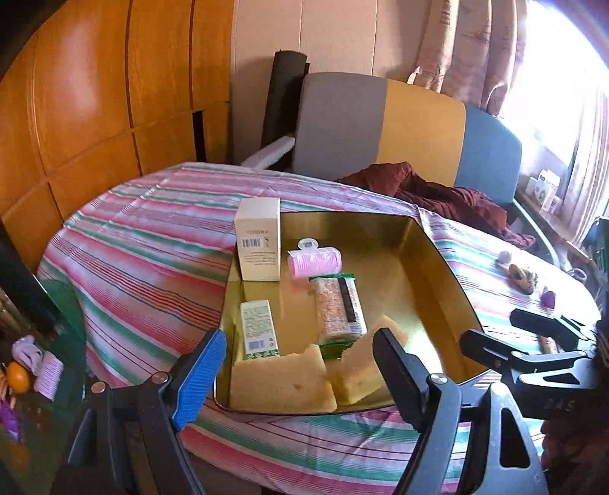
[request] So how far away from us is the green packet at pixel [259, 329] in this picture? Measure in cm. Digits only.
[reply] 21.9
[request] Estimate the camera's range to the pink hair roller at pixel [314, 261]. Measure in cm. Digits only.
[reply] 29.8
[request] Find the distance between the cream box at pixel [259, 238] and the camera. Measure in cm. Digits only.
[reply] 26.6
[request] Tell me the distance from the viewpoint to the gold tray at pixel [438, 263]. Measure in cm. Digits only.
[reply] 28.8
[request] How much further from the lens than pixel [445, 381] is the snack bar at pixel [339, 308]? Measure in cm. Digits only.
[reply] 18.5
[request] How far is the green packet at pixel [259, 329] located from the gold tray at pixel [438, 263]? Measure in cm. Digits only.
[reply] 25.2
